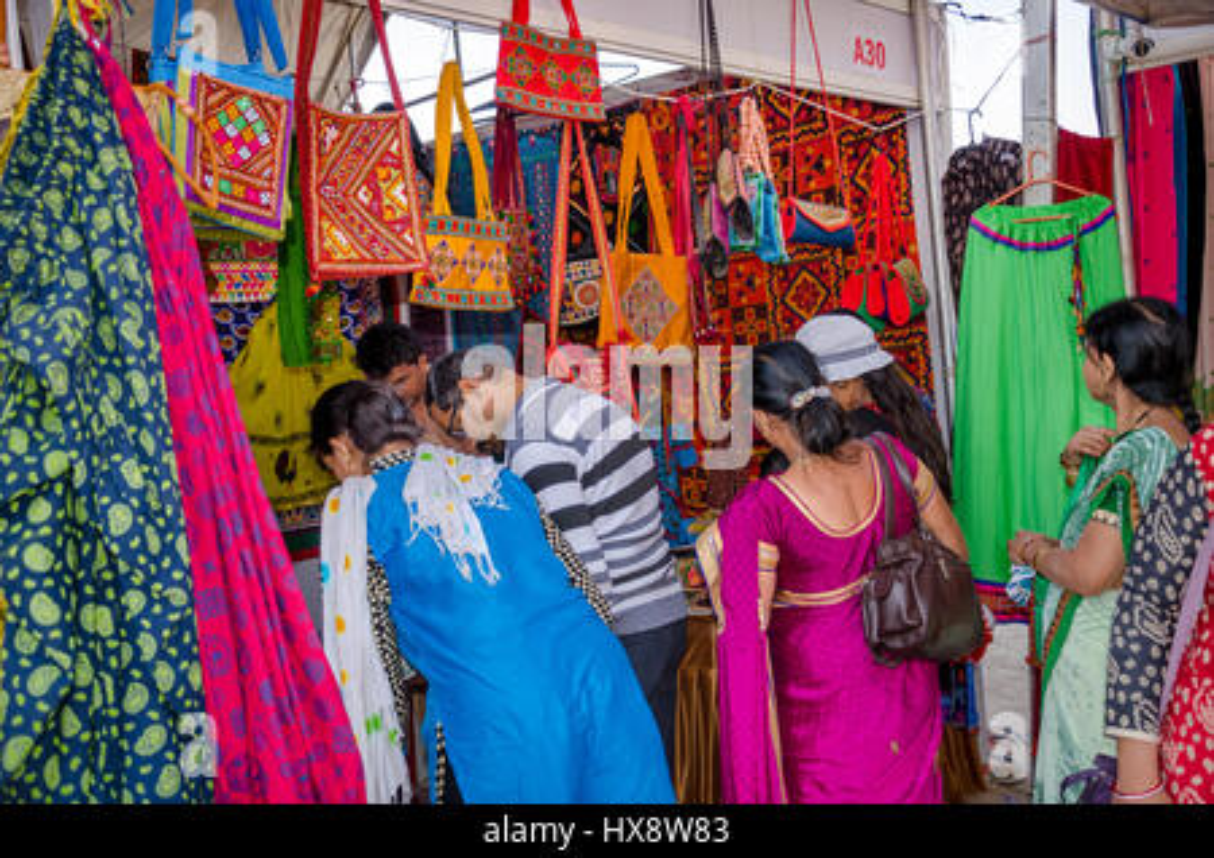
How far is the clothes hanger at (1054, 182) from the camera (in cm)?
352.9
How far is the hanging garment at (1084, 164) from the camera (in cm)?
392.6
